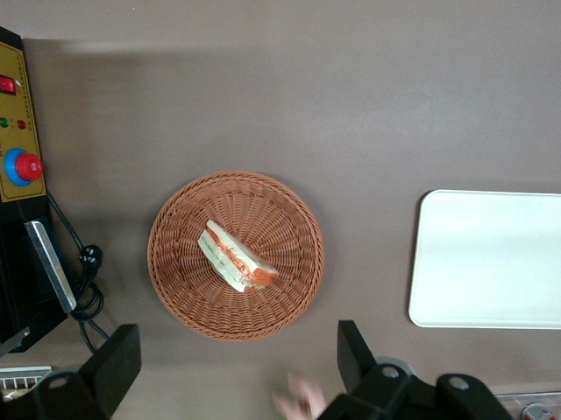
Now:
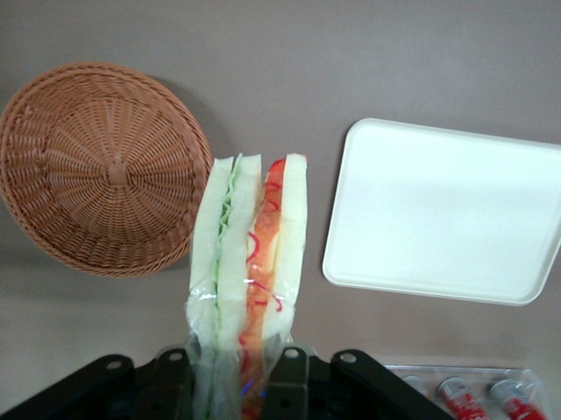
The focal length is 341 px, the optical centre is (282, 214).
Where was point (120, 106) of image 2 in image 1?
[239, 199]
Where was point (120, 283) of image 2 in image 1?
[235, 345]
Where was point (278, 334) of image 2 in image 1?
moved
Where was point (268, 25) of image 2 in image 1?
[353, 127]
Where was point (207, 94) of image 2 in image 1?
[307, 183]
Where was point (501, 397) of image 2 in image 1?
out of view
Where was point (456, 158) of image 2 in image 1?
[510, 212]
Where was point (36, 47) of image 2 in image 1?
[173, 161]
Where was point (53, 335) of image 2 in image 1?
[175, 397]
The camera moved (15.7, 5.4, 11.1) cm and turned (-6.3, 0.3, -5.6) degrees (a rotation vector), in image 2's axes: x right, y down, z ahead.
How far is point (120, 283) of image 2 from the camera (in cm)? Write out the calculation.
Same point in image 1: (235, 345)
Lens distortion: small
Corrected for the turn = (235, 345) rotated by (6.3, -0.3, 5.6) degrees = (224, 299)
Shift in x = 224 - 120 = 104 px
Pixels from centre = 224 - 282 = -58 px
Depth = (focal length × move right - pixels from centre × move ahead) / shift = (341 × 15.7 - (-58) × 11.1) / 104 = (5353.7 - (-643.8)) / 104 = 5997.5 / 104 = 57.7 cm
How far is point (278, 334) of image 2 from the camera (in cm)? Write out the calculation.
Same point in image 1: it moved, so can't triangulate
Depth by eye ≈ 12.1 cm
